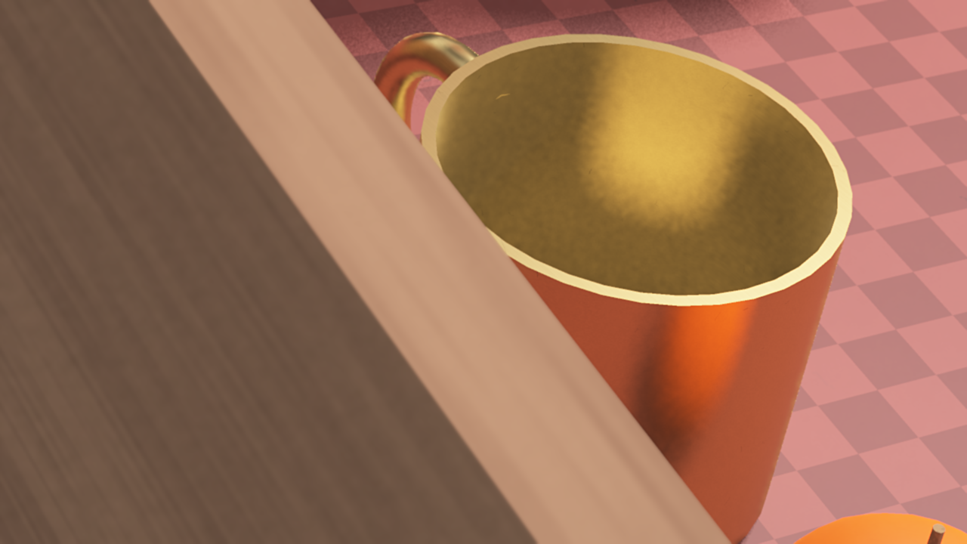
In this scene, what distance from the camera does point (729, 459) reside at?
2.109ft

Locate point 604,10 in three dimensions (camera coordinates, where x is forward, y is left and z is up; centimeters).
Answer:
(82.6, -3.3, 7.1)

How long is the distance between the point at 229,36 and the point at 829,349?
0.369 metres

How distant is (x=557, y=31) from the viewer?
814mm

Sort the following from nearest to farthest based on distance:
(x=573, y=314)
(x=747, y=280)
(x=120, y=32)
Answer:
1. (x=120, y=32)
2. (x=573, y=314)
3. (x=747, y=280)

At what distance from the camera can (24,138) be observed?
0.435m

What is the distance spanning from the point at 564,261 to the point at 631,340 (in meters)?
0.103

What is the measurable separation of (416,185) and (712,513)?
300 millimetres

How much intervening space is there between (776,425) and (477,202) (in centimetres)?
8.8

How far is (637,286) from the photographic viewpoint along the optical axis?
0.713 metres

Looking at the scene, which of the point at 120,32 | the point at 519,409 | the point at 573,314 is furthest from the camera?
the point at 573,314

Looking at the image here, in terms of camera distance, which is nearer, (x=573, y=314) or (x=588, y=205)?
(x=573, y=314)

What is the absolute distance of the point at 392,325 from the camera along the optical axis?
0.344 meters

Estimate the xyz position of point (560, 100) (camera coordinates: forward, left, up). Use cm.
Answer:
(68.0, -1.7, 3.8)

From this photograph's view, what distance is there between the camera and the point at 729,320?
2.007ft

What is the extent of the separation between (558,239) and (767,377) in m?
0.090

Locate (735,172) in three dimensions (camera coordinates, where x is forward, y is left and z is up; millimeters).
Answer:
(682, -56, 22)

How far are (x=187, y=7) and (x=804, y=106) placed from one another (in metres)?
0.438

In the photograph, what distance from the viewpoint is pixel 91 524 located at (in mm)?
442

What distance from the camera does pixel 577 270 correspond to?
71.3 centimetres

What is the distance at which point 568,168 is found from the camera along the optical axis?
69.4 cm

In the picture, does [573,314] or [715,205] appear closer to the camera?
[573,314]
